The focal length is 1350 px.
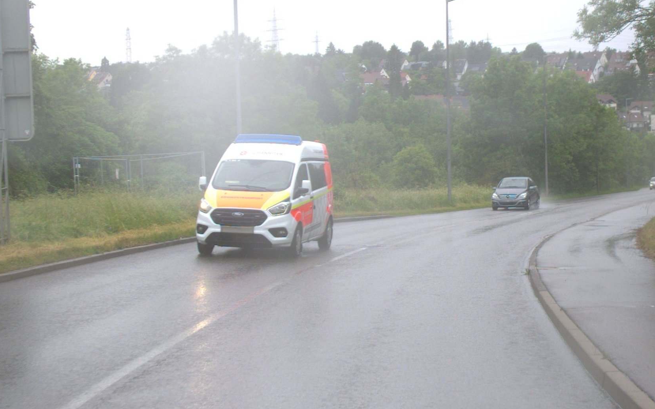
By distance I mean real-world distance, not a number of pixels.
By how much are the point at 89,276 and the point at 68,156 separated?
49.1 meters

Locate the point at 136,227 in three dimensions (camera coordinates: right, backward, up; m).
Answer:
(-4.14, -29.37, -0.49)

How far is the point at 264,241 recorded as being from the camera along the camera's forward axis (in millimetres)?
26119

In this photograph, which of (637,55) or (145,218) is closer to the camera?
(145,218)

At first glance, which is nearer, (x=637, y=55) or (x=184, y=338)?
(x=184, y=338)

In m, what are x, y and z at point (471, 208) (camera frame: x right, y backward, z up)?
(6.88, -64.41, -0.18)

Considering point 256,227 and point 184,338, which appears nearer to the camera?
point 184,338

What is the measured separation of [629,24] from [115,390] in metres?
29.3

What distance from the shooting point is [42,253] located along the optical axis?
21258 mm

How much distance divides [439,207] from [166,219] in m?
30.6

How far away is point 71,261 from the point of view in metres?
21.5

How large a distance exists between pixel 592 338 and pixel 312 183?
47.5 ft

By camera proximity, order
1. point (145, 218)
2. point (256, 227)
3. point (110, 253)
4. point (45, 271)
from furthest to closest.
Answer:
point (145, 218) → point (256, 227) → point (110, 253) → point (45, 271)

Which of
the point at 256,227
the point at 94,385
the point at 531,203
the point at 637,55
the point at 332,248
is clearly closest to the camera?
the point at 94,385

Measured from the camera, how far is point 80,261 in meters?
21.7

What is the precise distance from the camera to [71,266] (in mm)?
21353

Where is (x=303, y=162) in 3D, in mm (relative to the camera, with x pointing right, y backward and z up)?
(-481, -27368, 848)

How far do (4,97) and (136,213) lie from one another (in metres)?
7.86

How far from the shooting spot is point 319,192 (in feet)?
88.1

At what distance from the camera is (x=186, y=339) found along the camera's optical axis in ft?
43.0

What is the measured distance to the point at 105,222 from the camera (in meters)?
27.8

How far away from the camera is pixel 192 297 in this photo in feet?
57.9

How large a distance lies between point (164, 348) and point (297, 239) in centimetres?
1380
